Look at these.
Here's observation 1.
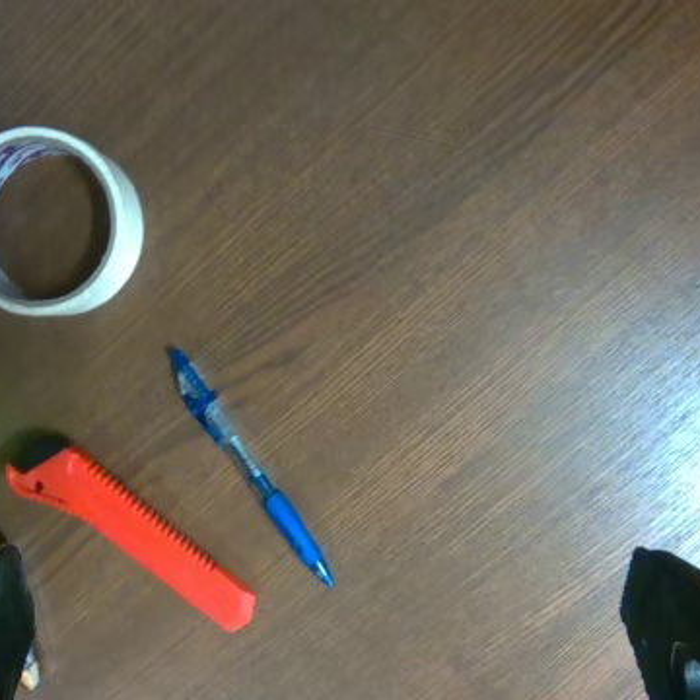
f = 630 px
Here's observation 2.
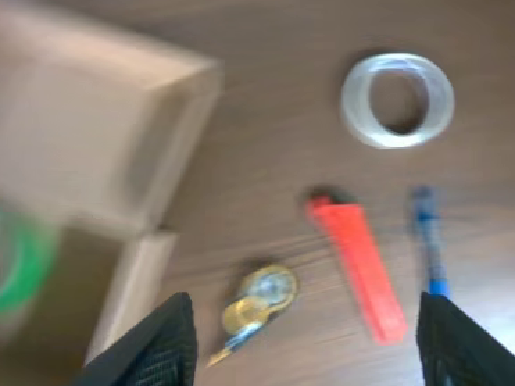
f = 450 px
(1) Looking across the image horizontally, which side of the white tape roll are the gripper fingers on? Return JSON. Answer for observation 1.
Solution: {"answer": "right"}
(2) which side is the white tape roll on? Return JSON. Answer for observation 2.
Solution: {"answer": "right"}
